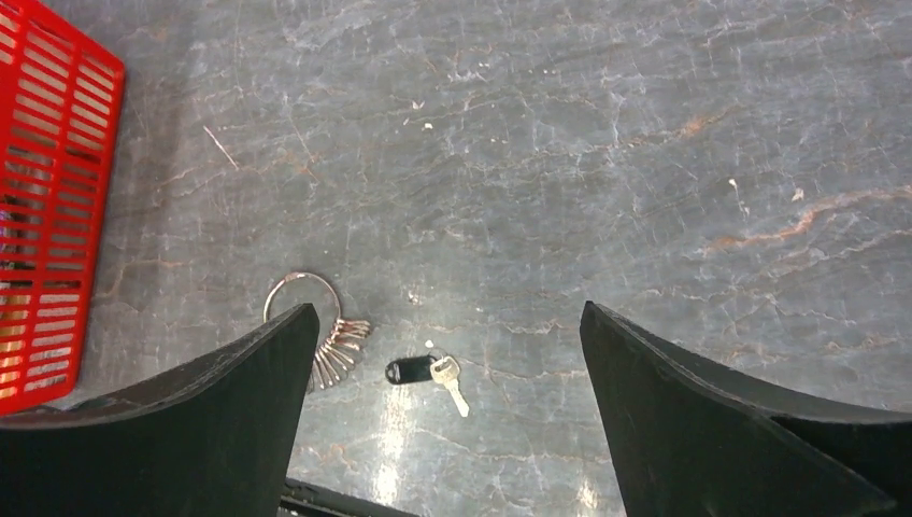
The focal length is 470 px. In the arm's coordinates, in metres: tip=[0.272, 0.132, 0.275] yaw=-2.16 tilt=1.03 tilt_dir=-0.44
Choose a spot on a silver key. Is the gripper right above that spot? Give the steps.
Silver key: at (444, 368)
Spot straight below the gripper: (524, 317)
Error right in the image: about -0.072 m
Error up in the image: about -0.044 m
Image right, in the arm's axes = (cos(yaw), sin(yaw)) = (cos(-2.16), sin(-2.16)) = (-0.556, -0.831)
Image up, in the arm's axes = (-sin(yaw), cos(yaw)) = (0.831, -0.556)
Move = error right * image right + error up * image up = -0.072 * (-0.556, -0.831) + (-0.044) * (0.831, -0.556) = (0.003, 0.084) m
Goal = tip + move = (0.272, 0.132) + (0.003, 0.084) = (0.275, 0.216) m
Distance to move = sqrt(0.003^2 + 0.084^2) = 0.084 m
Lined up (within 0.02 m)? 0.084 >= 0.02, so no
